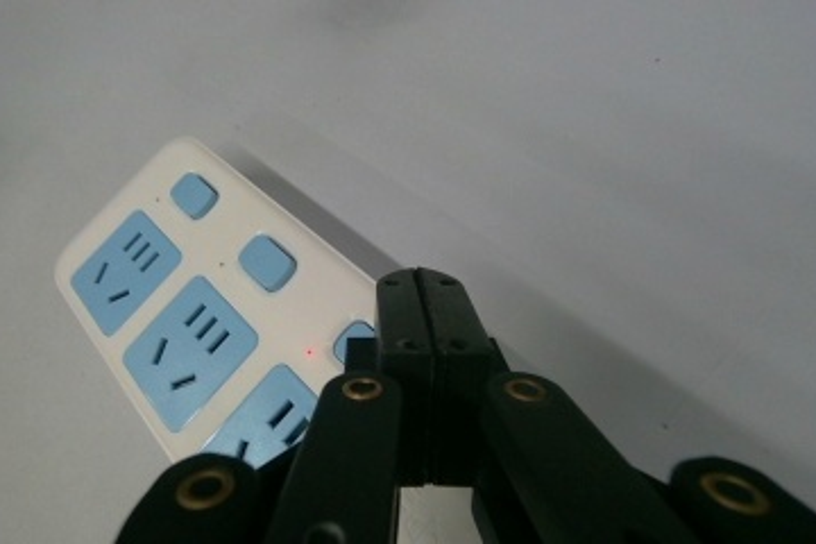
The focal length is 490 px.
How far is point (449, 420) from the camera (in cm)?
7.5
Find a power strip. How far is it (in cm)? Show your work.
Position in the image: (218, 302)
Opposite edges: (134, 404), (287, 213)
Span in the image = √((287 - 134)² + (404 - 213)²) = 245 px
Actual span ≈ 6.9 cm
Depth = focal length × actual span / span in the image = 490 × 6.9 / 245 = 13.8 cm
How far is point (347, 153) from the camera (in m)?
0.187
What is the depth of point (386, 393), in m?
0.069
